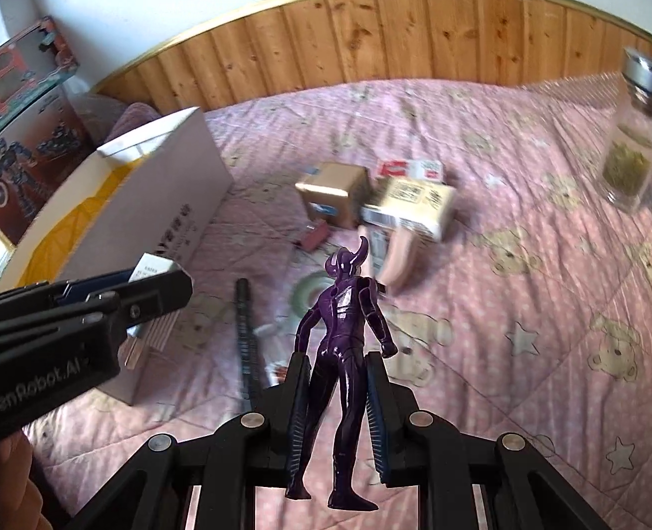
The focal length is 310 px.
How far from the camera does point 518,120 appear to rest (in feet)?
1.218

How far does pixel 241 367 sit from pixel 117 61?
0.936m

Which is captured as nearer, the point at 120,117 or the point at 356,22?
the point at 356,22

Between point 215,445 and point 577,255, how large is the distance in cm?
30.2

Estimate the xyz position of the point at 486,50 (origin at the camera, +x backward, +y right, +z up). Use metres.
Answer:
(-0.421, 0.298, 0.414)

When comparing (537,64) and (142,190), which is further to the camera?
(537,64)

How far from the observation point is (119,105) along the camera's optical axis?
2.238ft

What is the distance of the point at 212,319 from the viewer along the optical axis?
0.257 m

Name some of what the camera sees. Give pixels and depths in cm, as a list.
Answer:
- pink bear-print bedspread (560, 317): 18.4 cm

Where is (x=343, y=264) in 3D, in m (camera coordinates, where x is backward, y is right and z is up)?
(-0.144, 0.008, 0.000)

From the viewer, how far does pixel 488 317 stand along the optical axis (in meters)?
0.202

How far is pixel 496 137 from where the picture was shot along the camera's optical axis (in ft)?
1.145

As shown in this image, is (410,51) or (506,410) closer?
(506,410)

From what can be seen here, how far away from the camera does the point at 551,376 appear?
0.526ft

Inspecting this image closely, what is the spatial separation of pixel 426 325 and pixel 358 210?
121 millimetres

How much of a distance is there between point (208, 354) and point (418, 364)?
165 mm

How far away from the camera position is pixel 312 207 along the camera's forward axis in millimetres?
288

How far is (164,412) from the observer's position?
206 millimetres
